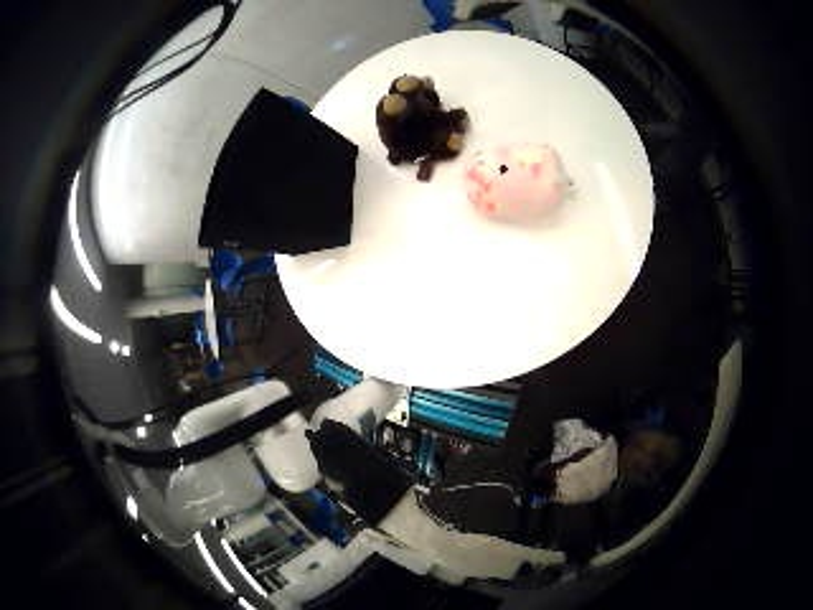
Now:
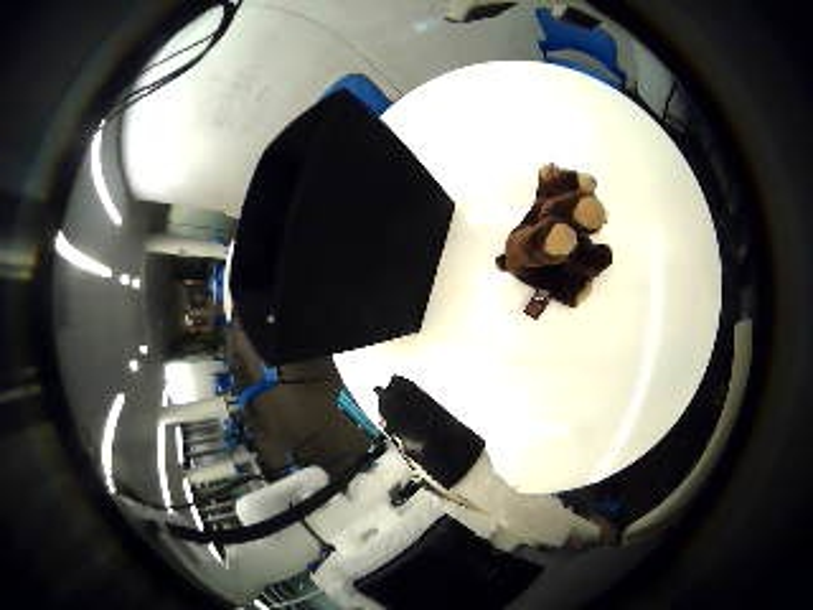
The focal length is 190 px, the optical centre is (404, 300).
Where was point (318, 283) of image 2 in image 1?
[253, 171]
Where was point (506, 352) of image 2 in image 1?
[419, 218]
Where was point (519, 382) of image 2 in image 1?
[440, 237]
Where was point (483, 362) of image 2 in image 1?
[405, 236]
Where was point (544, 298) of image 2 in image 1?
[428, 163]
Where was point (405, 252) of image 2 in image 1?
[316, 169]
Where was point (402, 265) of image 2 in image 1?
[316, 177]
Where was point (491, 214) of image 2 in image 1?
hidden
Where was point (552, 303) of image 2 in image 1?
[439, 167]
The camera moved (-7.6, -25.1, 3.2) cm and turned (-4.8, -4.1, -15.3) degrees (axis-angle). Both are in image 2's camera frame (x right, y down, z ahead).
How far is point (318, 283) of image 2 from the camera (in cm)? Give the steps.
Match in image 1: (253, 171)
Lens distortion: too large to triangulate
Estimated depth ≈ 16.5 cm
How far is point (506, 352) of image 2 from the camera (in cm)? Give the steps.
Match in image 1: (419, 218)
Lens distortion: too large to triangulate
Estimated depth ≈ 28.9 cm
